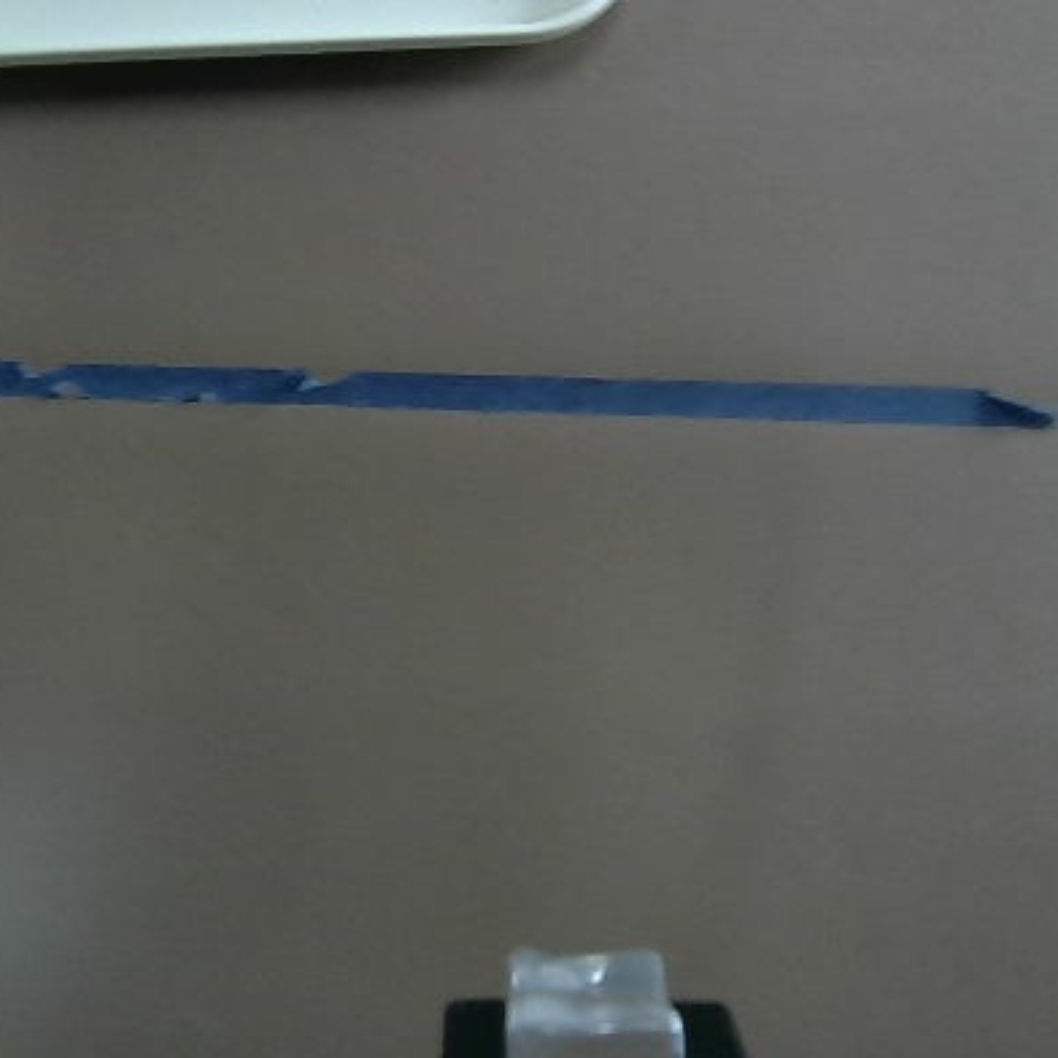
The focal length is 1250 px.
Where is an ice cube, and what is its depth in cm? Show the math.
Location: (589, 994)
Edges: (506, 1004), (673, 1004)
Apparent size = 673 - 506 = 167 px
Actual size: about 2.1 cm
Depth = focal length * actual size / apparent size = 1250 * 2.1 / 167 = 15.7 cm
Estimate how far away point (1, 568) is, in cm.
33.7
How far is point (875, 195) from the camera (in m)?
0.330
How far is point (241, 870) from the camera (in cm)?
32.1
